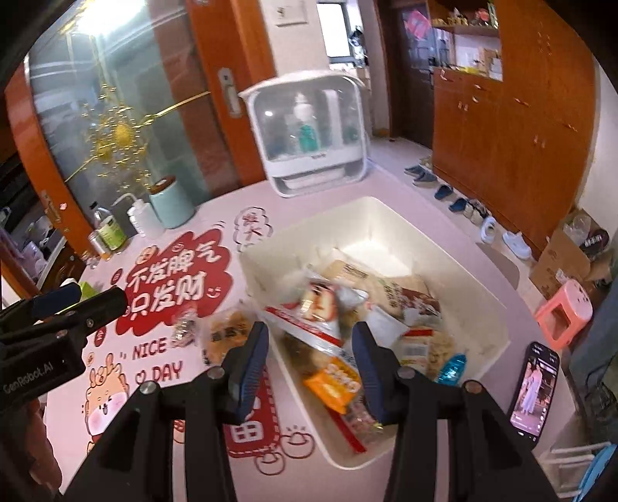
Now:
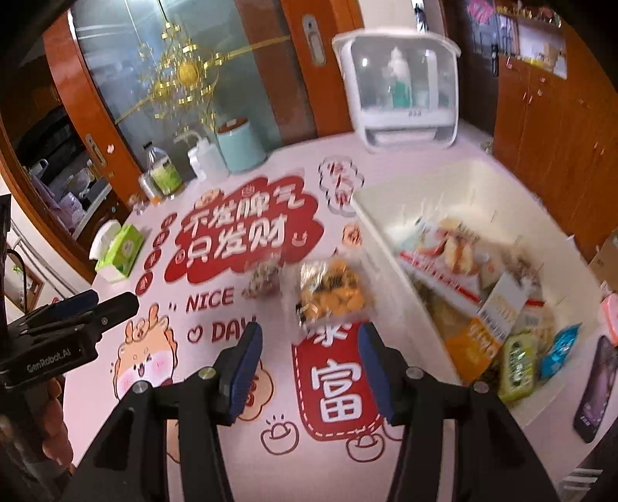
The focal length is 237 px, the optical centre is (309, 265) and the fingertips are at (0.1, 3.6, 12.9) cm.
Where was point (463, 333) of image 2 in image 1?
[321, 372]
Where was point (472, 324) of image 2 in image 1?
[329, 364]
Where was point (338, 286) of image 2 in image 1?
[232, 335]
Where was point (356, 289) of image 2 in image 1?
[246, 336]
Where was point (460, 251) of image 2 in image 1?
[318, 300]
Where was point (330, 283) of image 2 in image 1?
[227, 333]
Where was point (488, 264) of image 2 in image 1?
[365, 303]
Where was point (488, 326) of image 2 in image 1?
[350, 363]
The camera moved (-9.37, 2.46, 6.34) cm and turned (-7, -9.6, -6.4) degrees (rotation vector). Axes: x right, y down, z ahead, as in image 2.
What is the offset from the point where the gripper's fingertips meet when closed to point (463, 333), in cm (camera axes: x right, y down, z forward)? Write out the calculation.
In image 1: (321, 372)
Lens distortion: too large to triangulate
Depth ≈ 16.9 cm
Right of the camera ≈ 13.5 cm
Down from the camera ≈ 6.0 cm
From the fingertips = (right, down, depth) - fingertips = (13.5, 6.0, 16.9) - (0.1, 3.6, 12.9) = (13.4, 2.4, 4.0) cm
Between the fingers? no
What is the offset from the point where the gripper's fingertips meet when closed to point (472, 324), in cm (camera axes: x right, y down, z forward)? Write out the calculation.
In image 1: (329, 364)
Lens distortion: too large to triangulate
Depth ≈ 16.9 cm
Right of the camera ≈ 14.4 cm
Down from the camera ≈ 5.3 cm
From the fingertips = (right, down, depth) - fingertips = (14.4, 5.3, 16.9) - (0.1, 3.6, 12.9) = (14.3, 1.7, 4.0) cm
Between the fingers? no
